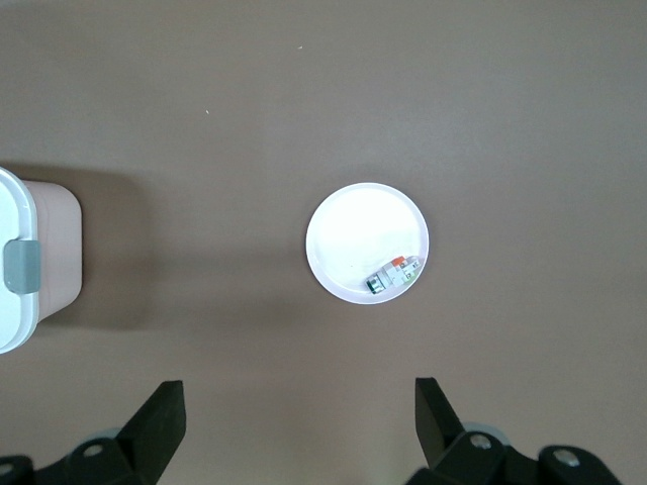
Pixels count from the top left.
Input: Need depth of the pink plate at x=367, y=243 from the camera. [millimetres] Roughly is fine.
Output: ~603 millimeters
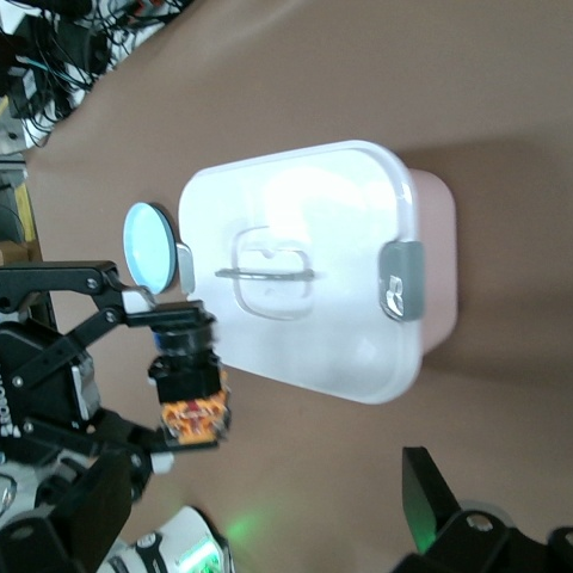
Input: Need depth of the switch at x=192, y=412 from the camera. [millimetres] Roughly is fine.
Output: ~309 millimeters
